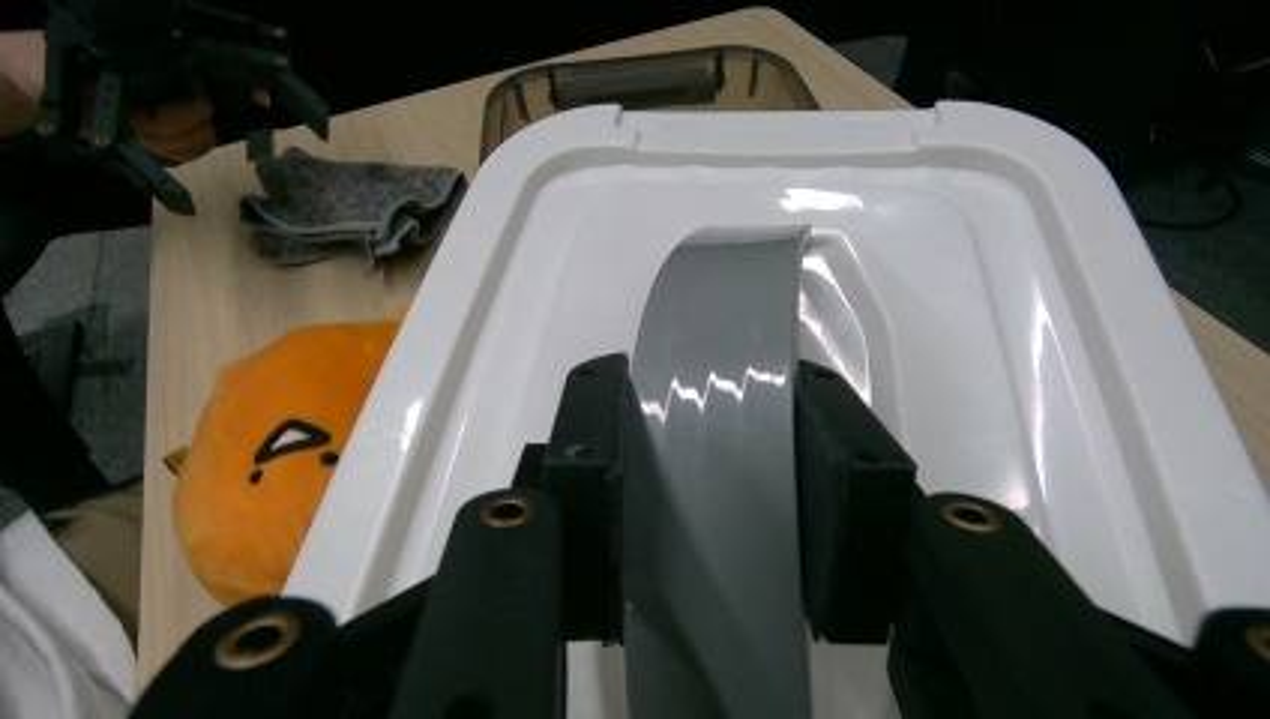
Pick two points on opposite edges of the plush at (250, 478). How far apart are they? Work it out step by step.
Actual size ≈ 11.3 cm
Edges: (204, 584), (319, 324)
Size in the image = √((319 - 204)² + (584 - 324)²) = 284 px
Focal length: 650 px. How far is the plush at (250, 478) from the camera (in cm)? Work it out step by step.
Depth = focal length × actual size / size in the image = 650 × 11.3 / 284 = 25.9 cm
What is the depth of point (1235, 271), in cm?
135.2
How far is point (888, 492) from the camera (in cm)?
6.4
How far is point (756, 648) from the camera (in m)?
0.07
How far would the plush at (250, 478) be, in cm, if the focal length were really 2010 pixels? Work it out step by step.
Depth = focal length × actual size / size in the image = 2010 × 11.3 / 284 = 80.0 cm
